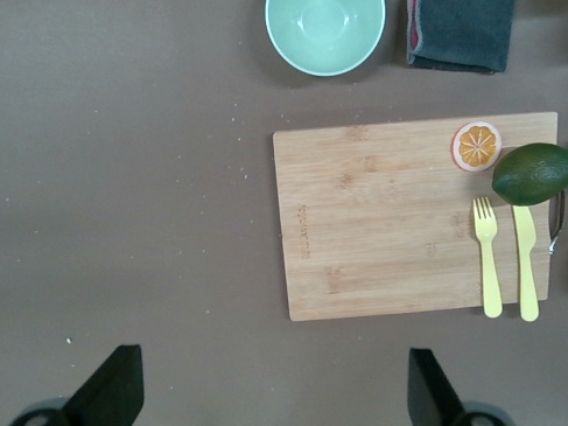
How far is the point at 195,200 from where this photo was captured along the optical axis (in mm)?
555

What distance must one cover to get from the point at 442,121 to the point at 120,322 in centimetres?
47.5

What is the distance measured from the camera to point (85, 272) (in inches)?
23.06

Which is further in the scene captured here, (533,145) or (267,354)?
(267,354)

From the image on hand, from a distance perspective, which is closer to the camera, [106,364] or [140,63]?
[106,364]

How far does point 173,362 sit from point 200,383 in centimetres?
4.7

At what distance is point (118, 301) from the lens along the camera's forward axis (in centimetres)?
59.5

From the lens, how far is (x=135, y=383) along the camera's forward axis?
0.496 ft

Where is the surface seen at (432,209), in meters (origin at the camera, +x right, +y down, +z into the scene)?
(0.178, -0.004, 0.533)

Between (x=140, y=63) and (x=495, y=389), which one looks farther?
(x=495, y=389)

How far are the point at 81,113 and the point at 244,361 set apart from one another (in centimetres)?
37.1

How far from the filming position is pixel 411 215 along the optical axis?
536 millimetres

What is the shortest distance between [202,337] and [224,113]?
29.2cm

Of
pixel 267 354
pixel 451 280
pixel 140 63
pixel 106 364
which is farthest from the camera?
pixel 267 354

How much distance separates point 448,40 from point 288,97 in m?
0.18

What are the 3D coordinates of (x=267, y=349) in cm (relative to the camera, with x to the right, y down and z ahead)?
(-2.1, 18.0, 60.5)

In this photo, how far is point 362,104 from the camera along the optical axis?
0.52 meters

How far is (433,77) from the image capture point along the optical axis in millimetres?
504

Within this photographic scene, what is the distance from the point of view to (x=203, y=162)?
1.777 ft

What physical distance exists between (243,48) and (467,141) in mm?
277

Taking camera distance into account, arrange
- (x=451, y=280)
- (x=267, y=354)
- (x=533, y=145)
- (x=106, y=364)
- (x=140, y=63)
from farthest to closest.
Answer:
(x=267, y=354), (x=451, y=280), (x=140, y=63), (x=533, y=145), (x=106, y=364)

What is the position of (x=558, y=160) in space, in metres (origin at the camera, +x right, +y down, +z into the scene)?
(0.286, -0.055, 0.451)

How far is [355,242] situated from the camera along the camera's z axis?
54.8 centimetres
